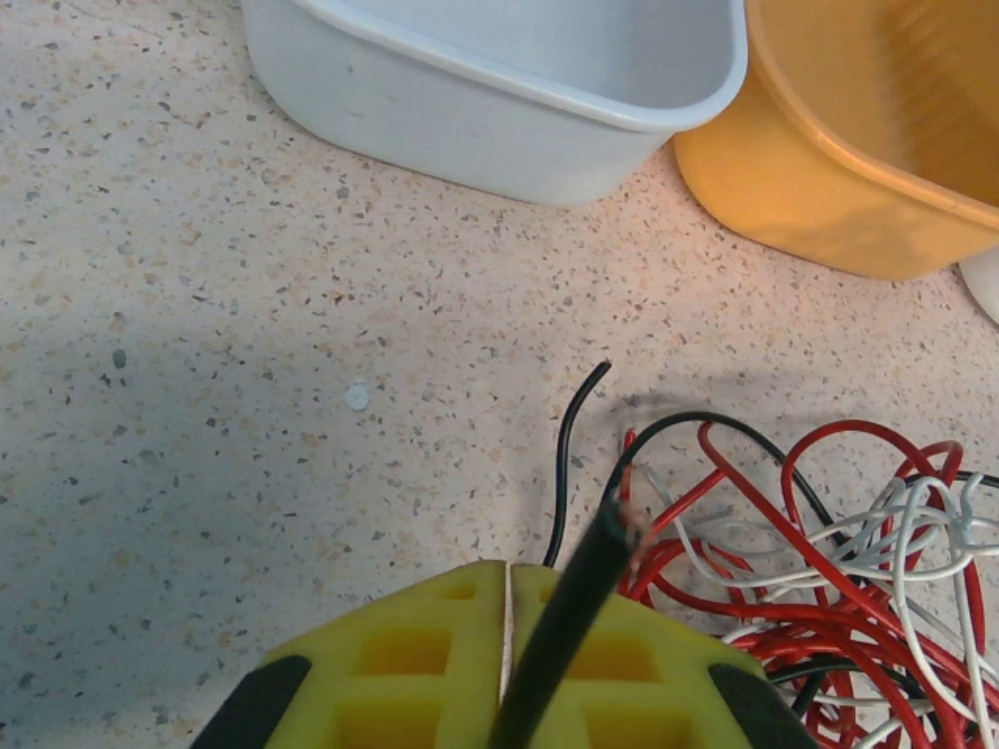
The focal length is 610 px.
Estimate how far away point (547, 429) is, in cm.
19.7
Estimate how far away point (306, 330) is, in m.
0.182
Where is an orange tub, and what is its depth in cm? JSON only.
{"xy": [851, 156], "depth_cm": 19.2}
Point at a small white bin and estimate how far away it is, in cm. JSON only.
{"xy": [528, 100], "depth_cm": 16.2}
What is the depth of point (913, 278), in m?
0.267
